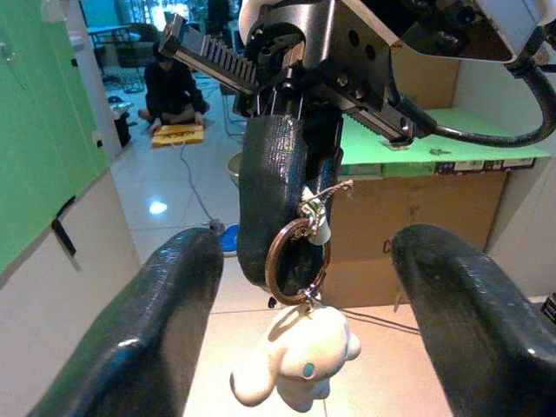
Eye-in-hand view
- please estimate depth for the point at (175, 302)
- 0.068m
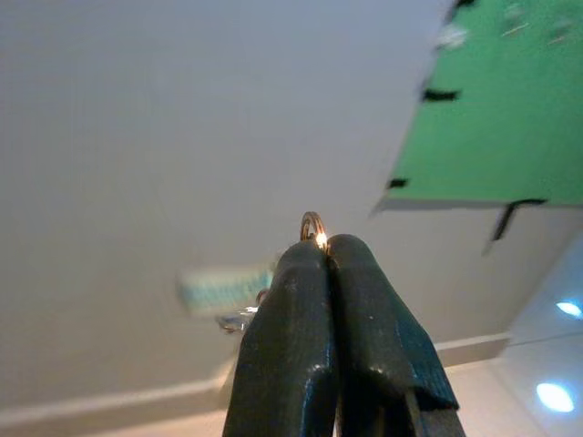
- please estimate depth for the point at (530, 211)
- 0.779m
